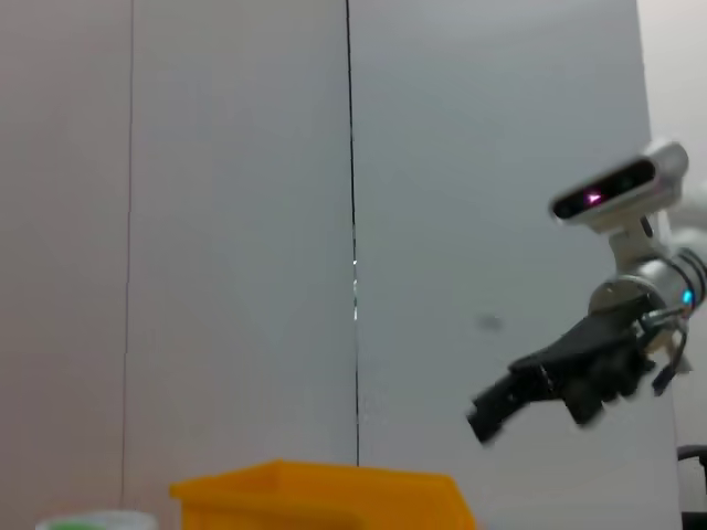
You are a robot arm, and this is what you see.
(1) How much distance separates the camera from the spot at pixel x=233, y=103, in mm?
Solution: 793 millimetres
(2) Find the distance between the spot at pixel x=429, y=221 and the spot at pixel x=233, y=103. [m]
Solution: 0.315 metres
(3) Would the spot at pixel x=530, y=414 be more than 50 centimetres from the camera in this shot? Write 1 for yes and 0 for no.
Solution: 1
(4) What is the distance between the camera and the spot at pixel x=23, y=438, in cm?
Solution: 54.7 centimetres
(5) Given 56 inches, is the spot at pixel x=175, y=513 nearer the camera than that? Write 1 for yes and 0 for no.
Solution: 1
